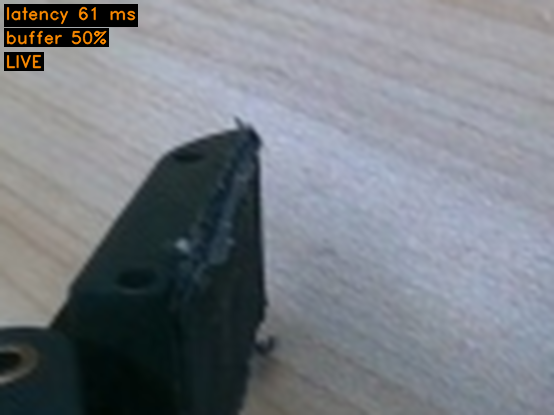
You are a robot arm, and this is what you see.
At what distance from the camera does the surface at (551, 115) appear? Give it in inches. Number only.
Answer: 4.8
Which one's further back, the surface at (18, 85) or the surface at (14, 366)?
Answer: surface at (18, 85)
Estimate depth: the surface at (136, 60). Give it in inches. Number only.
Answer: 5.3
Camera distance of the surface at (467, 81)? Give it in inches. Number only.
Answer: 5.0
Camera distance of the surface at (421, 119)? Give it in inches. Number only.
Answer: 4.9
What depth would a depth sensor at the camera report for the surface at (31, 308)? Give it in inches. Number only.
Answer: 4.7
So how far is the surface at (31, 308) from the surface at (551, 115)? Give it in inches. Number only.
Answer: 2.9
